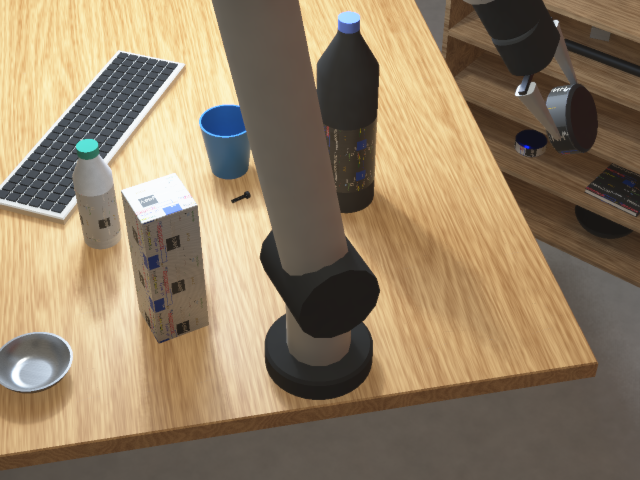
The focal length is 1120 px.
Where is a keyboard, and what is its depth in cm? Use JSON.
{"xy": [88, 117], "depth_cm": 183.5}
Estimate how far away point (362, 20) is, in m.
2.088
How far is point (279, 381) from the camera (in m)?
1.425
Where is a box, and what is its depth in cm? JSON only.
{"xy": [166, 256], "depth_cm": 140.0}
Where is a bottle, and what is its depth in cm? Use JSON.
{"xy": [96, 197], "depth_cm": 156.3}
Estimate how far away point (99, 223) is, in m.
1.595
